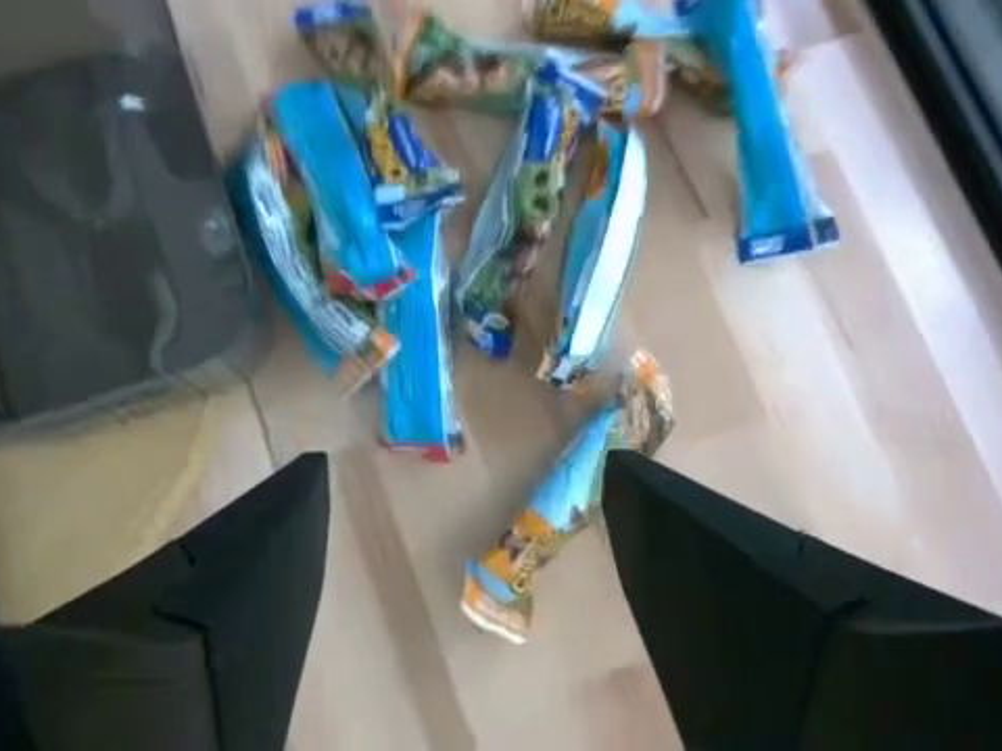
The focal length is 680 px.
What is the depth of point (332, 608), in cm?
29.0
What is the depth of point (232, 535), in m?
0.075
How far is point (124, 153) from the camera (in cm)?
31.8
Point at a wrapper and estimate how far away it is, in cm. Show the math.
Location: (633, 424)
Opposite edges: (479, 626), (658, 368)
Span in the image = sqrt((658 - 479)**2 + (626 - 368)**2) = 314 px
Actual span ~ 13.5 cm
Distance from the camera = focal length * actual span / span in the image = 680 * 13.5 / 314 = 29.2 cm
